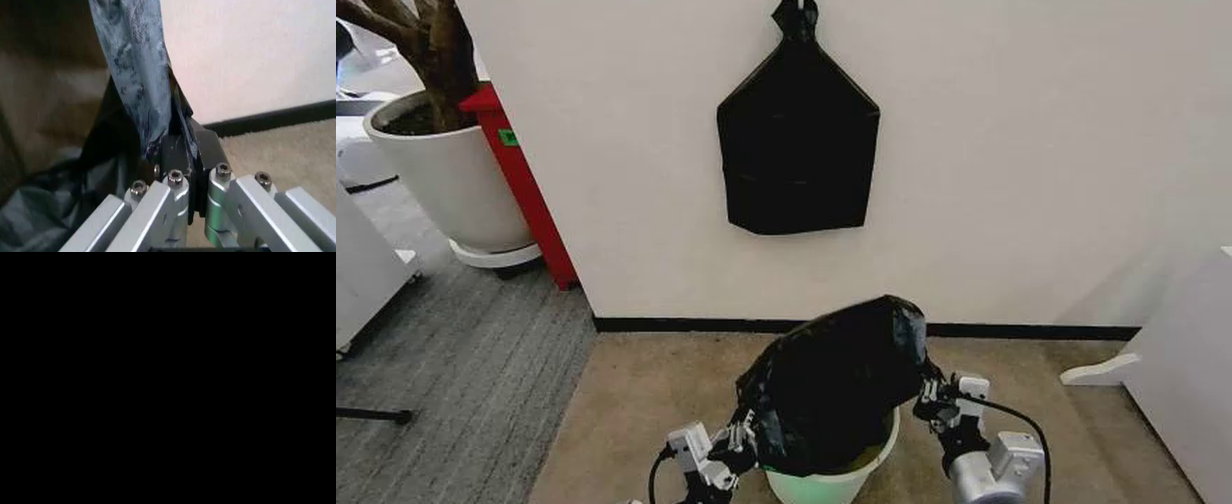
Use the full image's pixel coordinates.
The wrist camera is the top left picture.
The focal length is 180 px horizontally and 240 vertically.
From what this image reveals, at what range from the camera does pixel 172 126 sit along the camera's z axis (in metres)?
0.126

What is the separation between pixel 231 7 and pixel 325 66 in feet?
0.967

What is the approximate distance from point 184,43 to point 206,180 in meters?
0.399

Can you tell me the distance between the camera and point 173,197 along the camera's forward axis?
0.082 meters

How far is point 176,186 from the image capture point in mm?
86

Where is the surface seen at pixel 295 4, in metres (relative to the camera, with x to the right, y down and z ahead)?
(0.286, -0.206, 0.410)

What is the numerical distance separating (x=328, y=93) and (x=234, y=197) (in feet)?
2.065

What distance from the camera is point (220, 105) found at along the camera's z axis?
1.775 feet

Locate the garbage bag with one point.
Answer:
[136, 58]

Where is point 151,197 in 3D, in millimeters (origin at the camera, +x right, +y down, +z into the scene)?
(-7, 22, 74)

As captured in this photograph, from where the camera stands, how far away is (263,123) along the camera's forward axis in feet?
1.850

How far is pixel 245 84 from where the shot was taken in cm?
50.7

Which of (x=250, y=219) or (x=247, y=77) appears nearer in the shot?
(x=250, y=219)

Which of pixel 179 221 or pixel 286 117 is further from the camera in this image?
pixel 286 117

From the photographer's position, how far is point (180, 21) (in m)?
0.427

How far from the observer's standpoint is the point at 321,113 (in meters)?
0.547

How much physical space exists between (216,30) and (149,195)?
16.92 inches

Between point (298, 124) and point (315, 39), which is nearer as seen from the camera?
point (315, 39)
